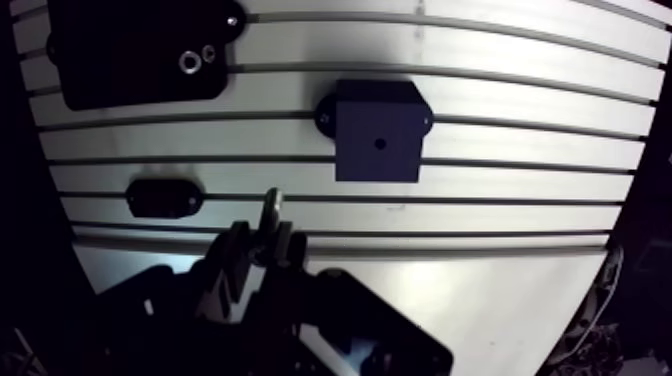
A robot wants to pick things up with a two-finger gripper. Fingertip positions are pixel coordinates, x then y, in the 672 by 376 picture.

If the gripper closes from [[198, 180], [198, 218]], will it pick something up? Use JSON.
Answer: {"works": false, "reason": "slips"}

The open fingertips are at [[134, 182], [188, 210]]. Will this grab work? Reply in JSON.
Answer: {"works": false, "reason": "too_narrow"}

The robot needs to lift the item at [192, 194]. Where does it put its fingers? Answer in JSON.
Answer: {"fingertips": [[159, 168], [162, 221]]}

